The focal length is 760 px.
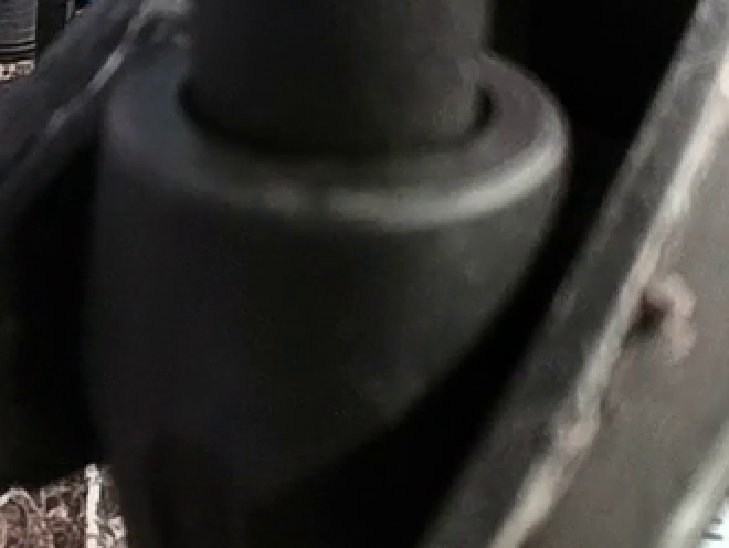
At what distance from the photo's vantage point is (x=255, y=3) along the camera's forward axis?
0.095ft

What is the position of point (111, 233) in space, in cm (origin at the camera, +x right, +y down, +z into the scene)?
(-1.2, -0.2, 3.3)

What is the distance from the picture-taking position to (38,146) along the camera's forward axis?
0.107 ft

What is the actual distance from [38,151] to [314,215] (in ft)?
0.04

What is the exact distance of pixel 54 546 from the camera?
29.2 cm

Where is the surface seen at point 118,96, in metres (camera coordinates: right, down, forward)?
(-0.011, -0.008, 0.033)

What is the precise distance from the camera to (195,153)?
0.104 feet

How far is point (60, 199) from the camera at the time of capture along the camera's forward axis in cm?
3.3

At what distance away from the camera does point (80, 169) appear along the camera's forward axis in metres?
0.03

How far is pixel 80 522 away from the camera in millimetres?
302

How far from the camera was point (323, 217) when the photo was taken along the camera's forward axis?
0.03m

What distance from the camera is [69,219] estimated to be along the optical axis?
0.03 m

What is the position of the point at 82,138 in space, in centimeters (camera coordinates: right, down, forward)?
(-1.3, -0.6, 3.3)
